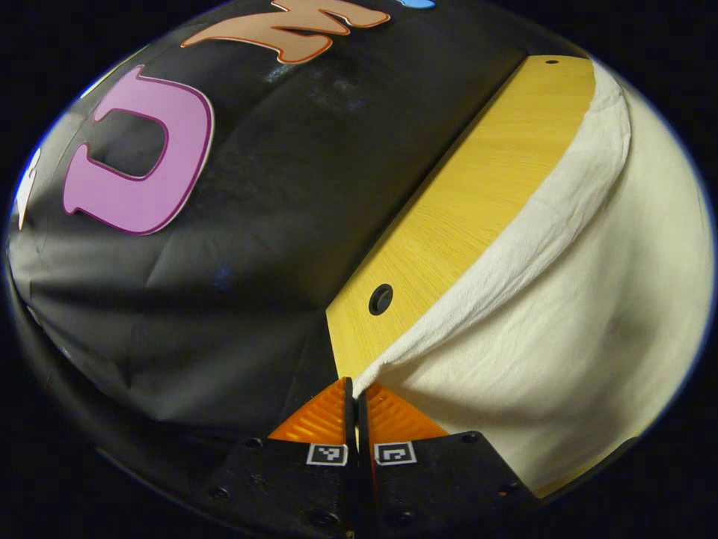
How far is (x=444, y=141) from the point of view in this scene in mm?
362

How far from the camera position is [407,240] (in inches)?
13.93

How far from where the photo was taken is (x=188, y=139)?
0.220 metres

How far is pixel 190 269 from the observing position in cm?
30.6

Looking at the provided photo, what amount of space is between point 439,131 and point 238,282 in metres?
0.459

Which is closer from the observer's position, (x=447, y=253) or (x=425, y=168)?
(x=447, y=253)

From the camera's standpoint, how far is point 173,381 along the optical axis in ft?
1.036

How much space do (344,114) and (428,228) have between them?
235mm

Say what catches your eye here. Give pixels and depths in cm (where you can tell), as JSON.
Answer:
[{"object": "table", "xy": [478, 186], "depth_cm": 27.9}, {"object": "booth wall", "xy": [268, 248], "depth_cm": 35.4}, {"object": "trousers", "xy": [575, 299]}]

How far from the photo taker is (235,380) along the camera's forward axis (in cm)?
38.2

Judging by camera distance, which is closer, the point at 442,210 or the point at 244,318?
the point at 442,210

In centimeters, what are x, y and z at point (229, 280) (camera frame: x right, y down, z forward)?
(-21.0, 1.9, 34.7)

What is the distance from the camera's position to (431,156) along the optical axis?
14.60 inches

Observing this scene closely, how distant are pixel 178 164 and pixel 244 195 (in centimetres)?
12.0

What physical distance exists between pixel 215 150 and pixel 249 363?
417 mm

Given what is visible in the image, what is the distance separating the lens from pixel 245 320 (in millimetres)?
382

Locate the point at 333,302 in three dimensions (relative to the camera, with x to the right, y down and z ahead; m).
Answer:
(-0.049, 0.072, 0.452)
